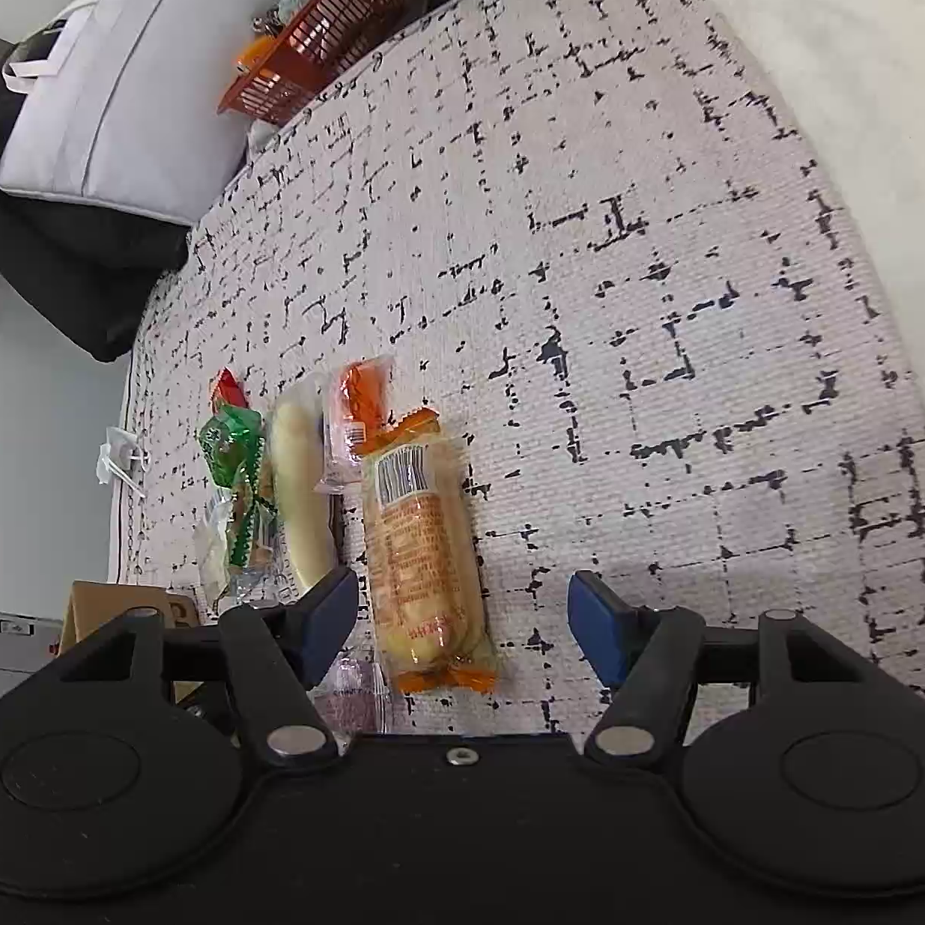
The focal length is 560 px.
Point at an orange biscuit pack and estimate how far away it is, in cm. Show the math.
Position in the image: (424, 542)
Edge pixels: (397, 429), (443, 687)
Apparent span = √((443 - 397)² + (687 - 429)²) = 262 px
Actual span ≈ 9.5 cm
Depth = focal length · actual span / apparent span = 560 · 9.5 / 262 = 20.3 cm
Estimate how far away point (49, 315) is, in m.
0.526
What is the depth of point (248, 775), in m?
0.049
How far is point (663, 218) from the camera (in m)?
0.179
